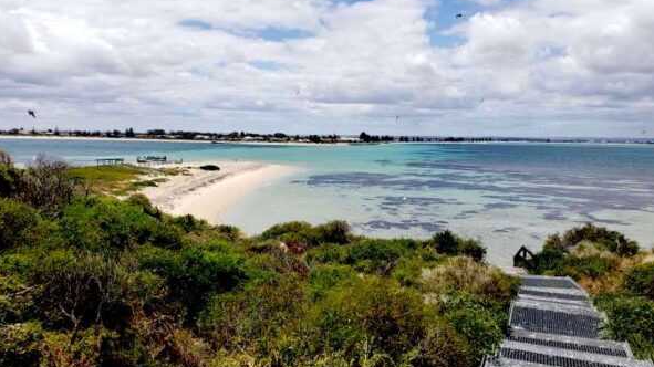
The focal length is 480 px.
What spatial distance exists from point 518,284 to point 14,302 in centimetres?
1397

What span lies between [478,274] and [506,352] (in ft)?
20.0

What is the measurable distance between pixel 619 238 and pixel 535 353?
2040cm

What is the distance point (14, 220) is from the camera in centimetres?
1362

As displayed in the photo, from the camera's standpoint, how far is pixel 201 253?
15150 millimetres

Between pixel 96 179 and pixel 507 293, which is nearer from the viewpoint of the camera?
pixel 507 293

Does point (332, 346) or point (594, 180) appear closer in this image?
point (332, 346)

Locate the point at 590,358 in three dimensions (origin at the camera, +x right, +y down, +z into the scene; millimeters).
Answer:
(4981, 3317, 9029)

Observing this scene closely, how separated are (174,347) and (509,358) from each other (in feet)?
21.3

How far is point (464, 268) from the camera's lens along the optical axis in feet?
54.0

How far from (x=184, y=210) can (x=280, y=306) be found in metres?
32.9

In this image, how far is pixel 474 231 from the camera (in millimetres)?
34187

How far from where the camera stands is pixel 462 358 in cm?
901

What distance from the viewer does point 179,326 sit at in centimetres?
1072

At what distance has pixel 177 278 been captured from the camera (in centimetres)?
1362

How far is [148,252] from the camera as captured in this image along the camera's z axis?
15.4 metres

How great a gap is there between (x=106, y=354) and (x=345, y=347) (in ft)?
13.8

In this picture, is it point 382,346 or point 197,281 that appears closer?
point 382,346

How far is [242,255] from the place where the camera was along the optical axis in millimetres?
18440

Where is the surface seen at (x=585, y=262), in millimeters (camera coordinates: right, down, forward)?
(11966, 3659, 22058)

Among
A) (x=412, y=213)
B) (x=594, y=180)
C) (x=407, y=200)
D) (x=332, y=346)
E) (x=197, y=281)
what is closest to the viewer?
(x=332, y=346)

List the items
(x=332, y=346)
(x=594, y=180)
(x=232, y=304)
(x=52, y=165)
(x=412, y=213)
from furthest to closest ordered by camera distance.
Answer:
(x=594, y=180)
(x=412, y=213)
(x=52, y=165)
(x=232, y=304)
(x=332, y=346)

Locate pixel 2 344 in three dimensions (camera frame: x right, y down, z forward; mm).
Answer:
(-4762, 2367, 7130)
